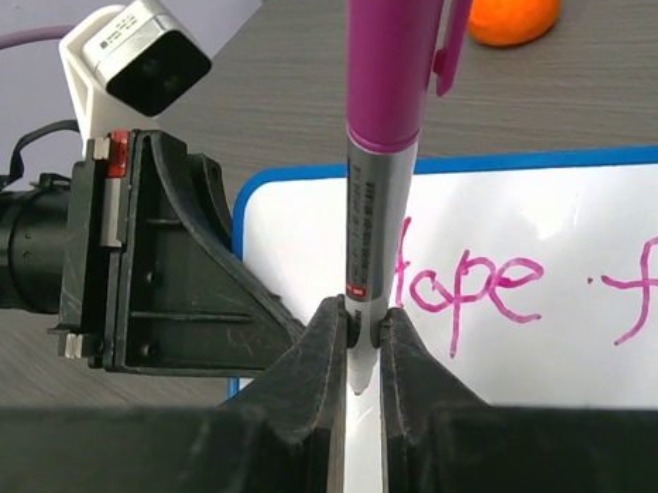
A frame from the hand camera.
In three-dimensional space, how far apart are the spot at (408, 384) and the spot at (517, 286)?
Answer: 4.6 in
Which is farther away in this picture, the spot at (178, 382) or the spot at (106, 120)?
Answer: the spot at (178, 382)
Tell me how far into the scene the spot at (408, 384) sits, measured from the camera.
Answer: 3.5 in
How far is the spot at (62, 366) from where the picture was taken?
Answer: 17.9 in
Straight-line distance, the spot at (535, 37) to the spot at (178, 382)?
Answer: 15.5 in
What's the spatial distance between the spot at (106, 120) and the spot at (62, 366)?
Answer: 11.0 in
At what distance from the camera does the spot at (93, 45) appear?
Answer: 9.6 in
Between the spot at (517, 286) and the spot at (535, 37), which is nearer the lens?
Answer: the spot at (517, 286)
